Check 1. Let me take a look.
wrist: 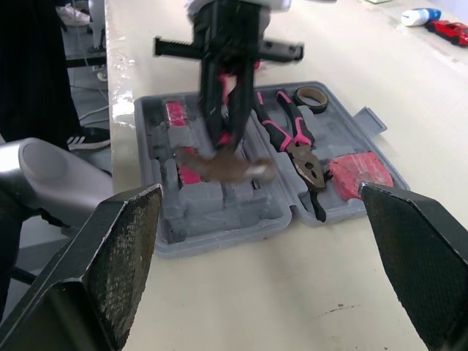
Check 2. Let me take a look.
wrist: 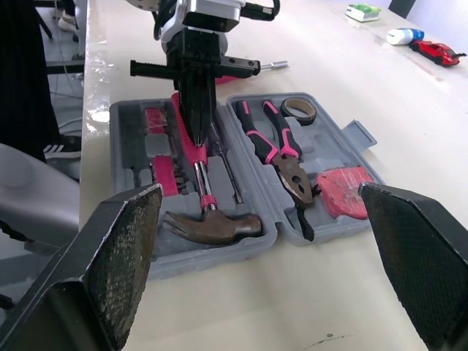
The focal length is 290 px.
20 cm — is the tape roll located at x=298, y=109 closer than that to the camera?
no
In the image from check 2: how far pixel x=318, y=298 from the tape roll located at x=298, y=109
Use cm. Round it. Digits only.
23
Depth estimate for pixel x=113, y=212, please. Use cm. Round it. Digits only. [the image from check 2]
7
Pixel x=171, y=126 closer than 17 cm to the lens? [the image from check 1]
no
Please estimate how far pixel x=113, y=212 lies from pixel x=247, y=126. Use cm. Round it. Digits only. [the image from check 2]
25
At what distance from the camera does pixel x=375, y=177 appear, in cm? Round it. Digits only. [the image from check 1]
28
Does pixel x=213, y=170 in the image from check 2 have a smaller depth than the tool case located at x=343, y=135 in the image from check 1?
yes
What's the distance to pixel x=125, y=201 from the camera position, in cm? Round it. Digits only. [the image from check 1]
7
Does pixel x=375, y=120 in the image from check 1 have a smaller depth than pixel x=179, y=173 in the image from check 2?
no
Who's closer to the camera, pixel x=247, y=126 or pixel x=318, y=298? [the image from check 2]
pixel x=318, y=298
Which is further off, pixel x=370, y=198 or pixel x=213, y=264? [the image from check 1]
pixel x=213, y=264
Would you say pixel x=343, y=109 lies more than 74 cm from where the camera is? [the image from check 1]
no
